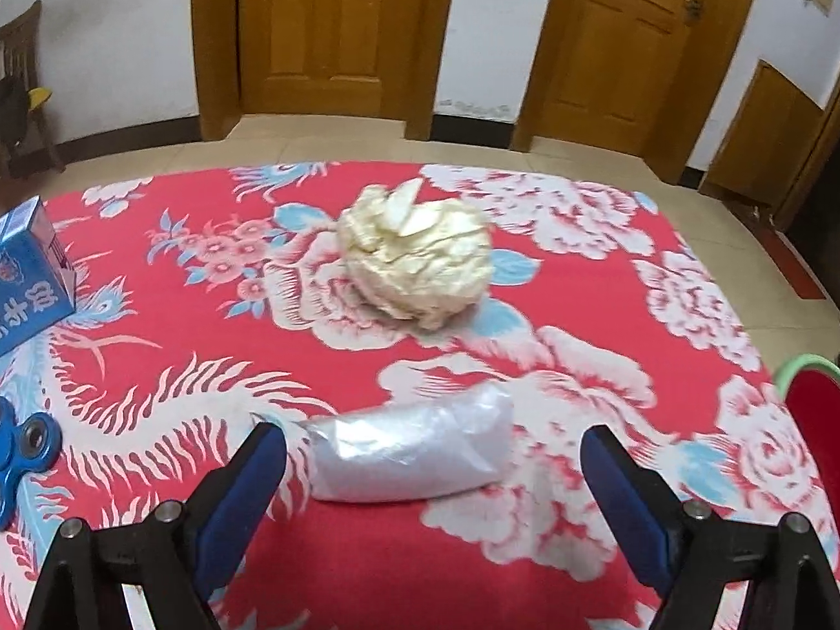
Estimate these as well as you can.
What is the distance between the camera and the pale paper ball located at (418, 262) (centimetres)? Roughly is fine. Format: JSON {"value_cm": 16}
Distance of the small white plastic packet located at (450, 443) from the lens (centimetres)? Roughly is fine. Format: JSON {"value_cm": 12}
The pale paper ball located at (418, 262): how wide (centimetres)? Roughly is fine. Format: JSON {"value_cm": 7}
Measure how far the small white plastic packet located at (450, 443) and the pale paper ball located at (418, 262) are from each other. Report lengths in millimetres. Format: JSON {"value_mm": 72}
